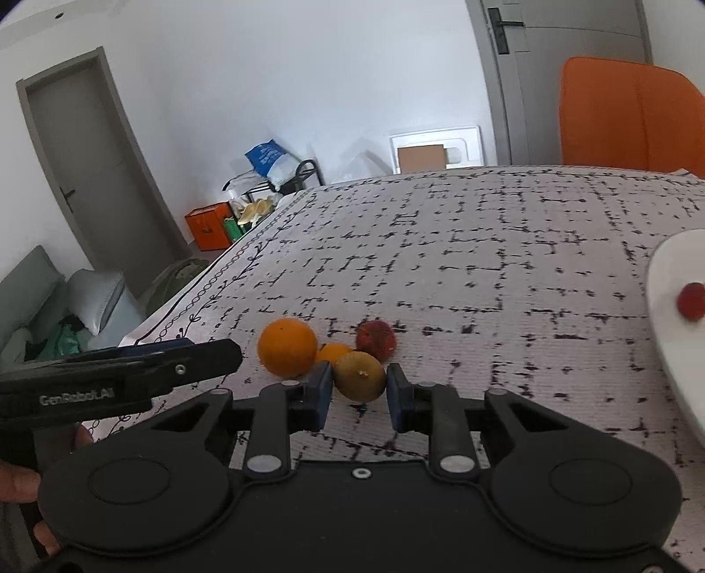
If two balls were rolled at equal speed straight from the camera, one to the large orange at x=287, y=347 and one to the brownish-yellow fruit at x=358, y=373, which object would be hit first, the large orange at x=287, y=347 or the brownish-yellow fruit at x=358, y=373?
The brownish-yellow fruit
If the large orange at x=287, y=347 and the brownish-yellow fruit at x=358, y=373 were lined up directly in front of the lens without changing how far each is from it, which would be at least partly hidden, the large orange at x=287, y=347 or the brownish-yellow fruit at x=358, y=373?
The large orange
